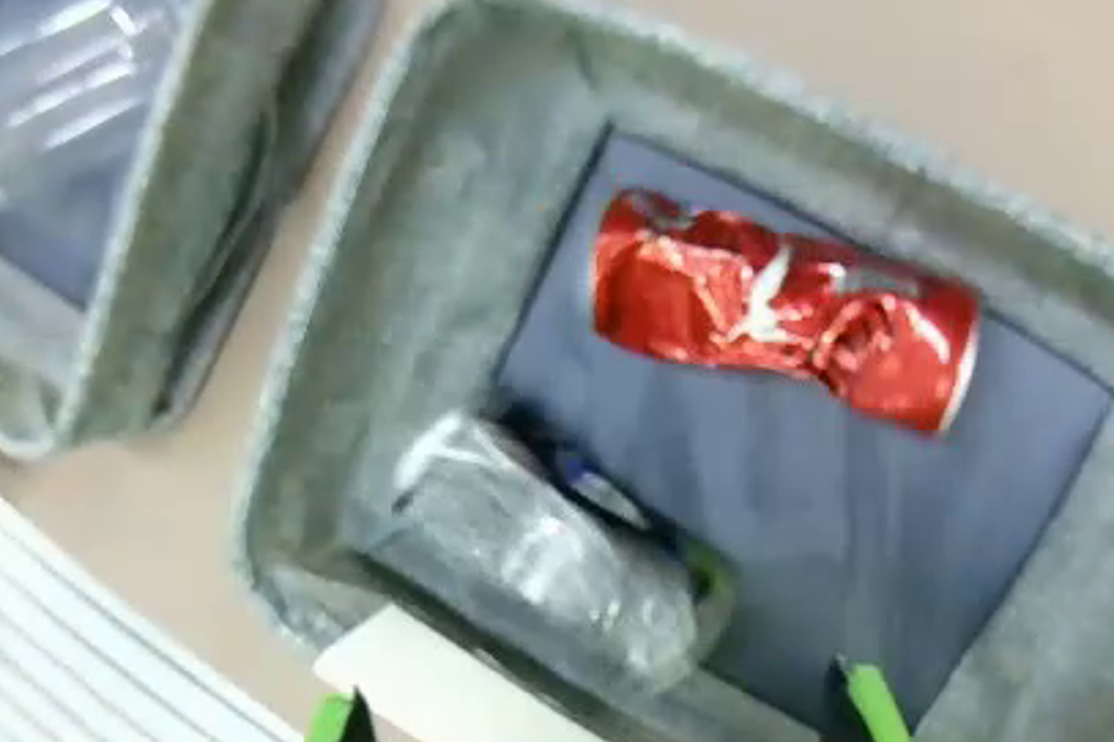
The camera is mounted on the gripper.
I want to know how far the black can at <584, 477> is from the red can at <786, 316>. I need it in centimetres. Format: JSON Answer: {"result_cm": 10.8}
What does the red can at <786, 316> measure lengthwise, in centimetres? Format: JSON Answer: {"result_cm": 11.8}
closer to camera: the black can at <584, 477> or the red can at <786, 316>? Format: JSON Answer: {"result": "red can"}
